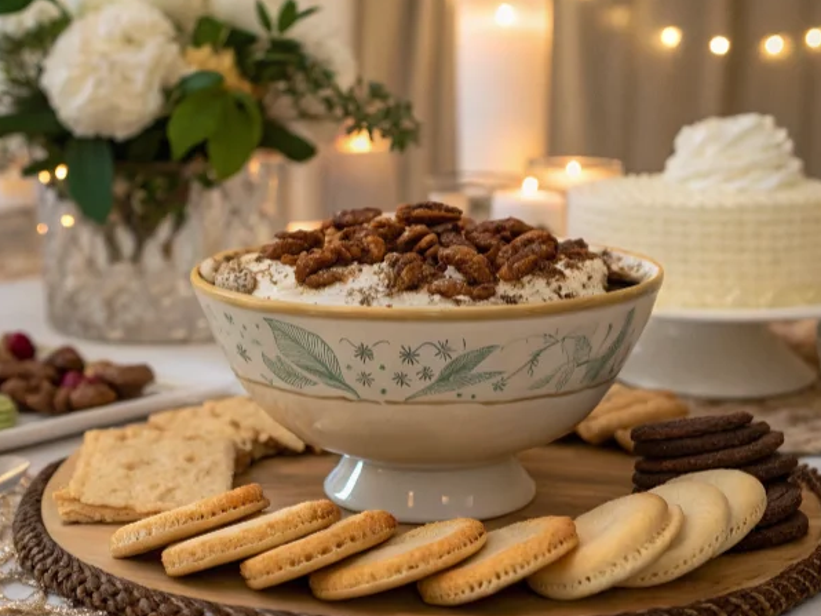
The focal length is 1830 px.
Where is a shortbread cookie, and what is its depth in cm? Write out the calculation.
Location: (401, 560)
Edge pixels: (313, 591), (484, 529)
Apparent size = sqrt((484 - 313)**2 + (591 - 529)**2) = 182 px
Actual size ~ 7.4 cm
Depth = focal length * actual size / apparent size = 1830 * 7.4 / 182 = 74.4 cm
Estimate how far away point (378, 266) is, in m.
0.819
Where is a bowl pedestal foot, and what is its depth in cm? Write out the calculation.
Location: (431, 488)
Edge pixels: (324, 488), (533, 491)
Apparent size = sqrt((533 - 324)**2 + (491 - 488)**2) = 209 px
Actual size ~ 9.8 cm
Depth = focal length * actual size / apparent size = 1830 * 9.8 / 209 = 85.8 cm
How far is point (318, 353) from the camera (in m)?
0.811
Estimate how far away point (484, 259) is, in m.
0.812
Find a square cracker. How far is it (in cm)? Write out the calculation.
Location: (150, 469)
Edge pixels: (75, 471), (233, 465)
Apparent size = sqrt((233 - 75)**2 + (471 - 465)**2) = 158 px
Actual size ~ 7.7 cm
Depth = focal length * actual size / apparent size = 1830 * 7.7 / 158 = 89.2 cm
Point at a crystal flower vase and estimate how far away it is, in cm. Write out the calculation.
Location: (148, 255)
Edge pixels: (48, 302), (277, 194)
Apparent size = sqrt((277 - 48)**2 + (302 - 194)**2) = 253 px
Actual size ~ 18.2 cm
Depth = focal length * actual size / apparent size = 1830 * 18.2 / 253 = 131.6 cm
